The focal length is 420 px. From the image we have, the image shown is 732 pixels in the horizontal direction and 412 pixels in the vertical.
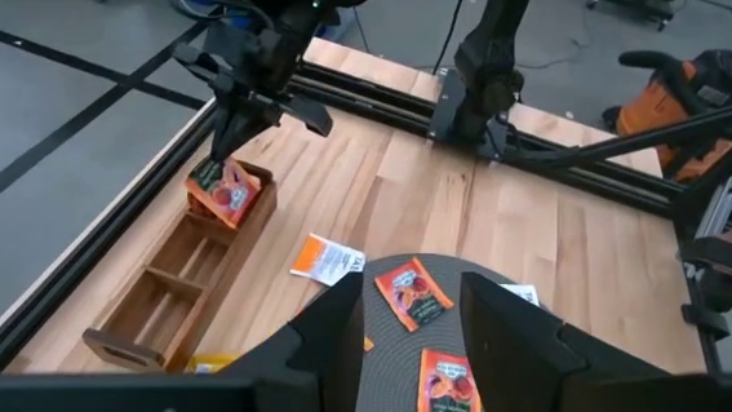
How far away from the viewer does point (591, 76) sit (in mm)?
2621

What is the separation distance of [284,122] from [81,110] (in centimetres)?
156.8

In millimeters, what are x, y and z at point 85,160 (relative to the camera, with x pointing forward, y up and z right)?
(1613, 171, -1067)

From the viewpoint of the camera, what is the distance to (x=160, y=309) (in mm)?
436

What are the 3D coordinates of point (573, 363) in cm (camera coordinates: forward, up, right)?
(5.9, -2.3, 3.0)

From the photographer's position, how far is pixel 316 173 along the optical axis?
0.602m

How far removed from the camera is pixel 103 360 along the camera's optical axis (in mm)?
405

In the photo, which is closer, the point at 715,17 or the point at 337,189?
the point at 337,189

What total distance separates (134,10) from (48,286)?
7.872ft

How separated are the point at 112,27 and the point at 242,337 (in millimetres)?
2357

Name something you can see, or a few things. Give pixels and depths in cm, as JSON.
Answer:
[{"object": "tray", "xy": [172, 282], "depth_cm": 42.3}]

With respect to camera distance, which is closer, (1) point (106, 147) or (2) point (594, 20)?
(1) point (106, 147)

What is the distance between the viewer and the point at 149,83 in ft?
6.418

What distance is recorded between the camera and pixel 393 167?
633 millimetres

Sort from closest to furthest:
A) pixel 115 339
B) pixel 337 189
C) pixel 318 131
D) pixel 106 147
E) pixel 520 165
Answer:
pixel 115 339
pixel 318 131
pixel 337 189
pixel 520 165
pixel 106 147

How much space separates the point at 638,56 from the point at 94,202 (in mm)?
2570

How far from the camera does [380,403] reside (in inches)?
16.23

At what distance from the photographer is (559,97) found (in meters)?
2.410
